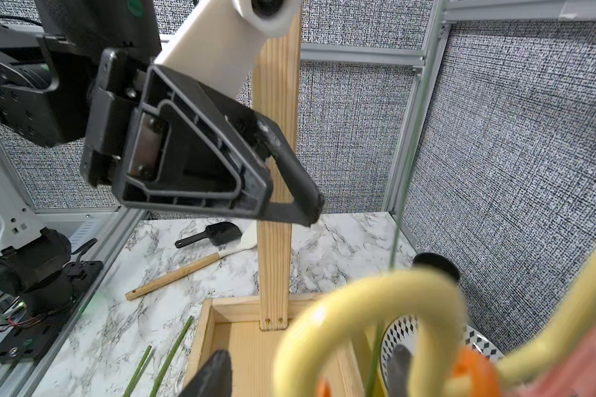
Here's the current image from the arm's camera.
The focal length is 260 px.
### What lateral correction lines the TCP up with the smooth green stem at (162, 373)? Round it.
23 cm to the left

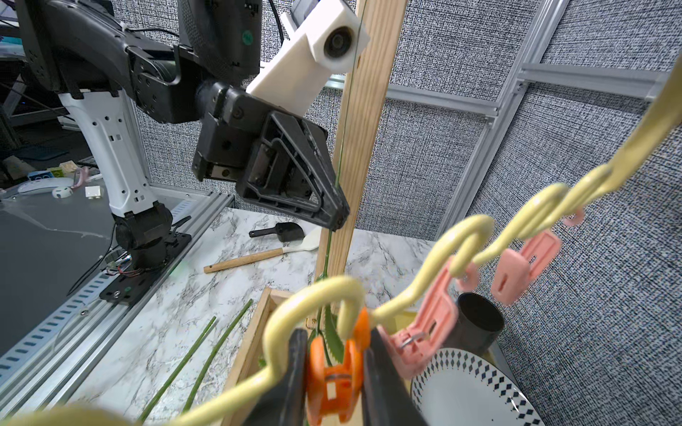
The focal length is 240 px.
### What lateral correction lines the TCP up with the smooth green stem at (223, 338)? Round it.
20 cm to the left

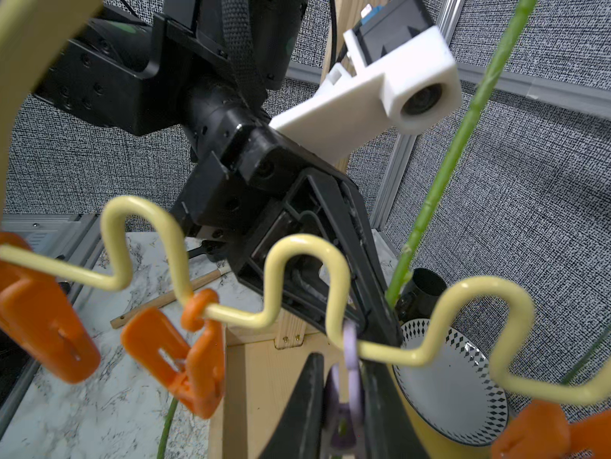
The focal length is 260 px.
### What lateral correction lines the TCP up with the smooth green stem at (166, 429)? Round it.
23 cm to the left

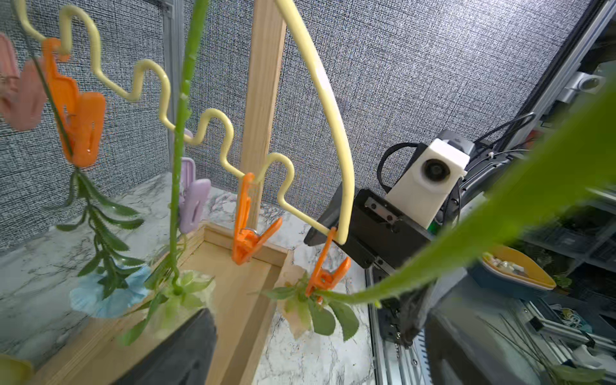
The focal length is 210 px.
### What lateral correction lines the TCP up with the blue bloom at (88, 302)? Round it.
21 cm to the left

